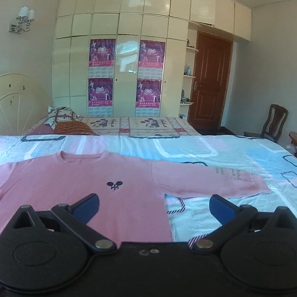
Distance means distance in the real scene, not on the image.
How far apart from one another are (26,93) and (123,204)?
70.85 inches

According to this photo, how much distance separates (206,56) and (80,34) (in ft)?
7.472

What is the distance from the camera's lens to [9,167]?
0.450m

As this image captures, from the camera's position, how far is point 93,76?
227.9 centimetres

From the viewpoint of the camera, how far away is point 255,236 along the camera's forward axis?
5.2 cm

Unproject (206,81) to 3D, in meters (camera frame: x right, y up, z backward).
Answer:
(1.123, 1.335, -3.063)

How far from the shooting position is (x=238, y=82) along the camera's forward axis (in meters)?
2.894

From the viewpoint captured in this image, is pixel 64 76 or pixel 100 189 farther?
pixel 64 76

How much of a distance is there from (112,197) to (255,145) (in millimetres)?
723

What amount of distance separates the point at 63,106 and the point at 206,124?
275.3 cm

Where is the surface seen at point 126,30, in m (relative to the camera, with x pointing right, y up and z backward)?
(-0.334, 1.742, -2.058)

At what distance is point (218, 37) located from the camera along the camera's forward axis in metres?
2.657

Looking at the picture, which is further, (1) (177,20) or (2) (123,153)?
(1) (177,20)

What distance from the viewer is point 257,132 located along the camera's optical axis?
2490mm

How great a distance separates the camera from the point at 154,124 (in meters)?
1.916

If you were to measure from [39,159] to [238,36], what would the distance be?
135.19 inches

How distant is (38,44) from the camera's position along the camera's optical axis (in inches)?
60.22

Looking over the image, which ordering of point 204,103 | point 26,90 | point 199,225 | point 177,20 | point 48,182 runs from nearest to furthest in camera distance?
point 199,225
point 48,182
point 26,90
point 177,20
point 204,103

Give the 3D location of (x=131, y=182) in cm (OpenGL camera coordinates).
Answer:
(-4.7, -9.2, -45.4)

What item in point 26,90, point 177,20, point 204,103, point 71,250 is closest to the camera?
point 71,250

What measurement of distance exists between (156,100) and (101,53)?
44.83 inches

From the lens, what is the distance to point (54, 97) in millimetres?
2266

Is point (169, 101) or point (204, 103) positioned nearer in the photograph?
point (169, 101)
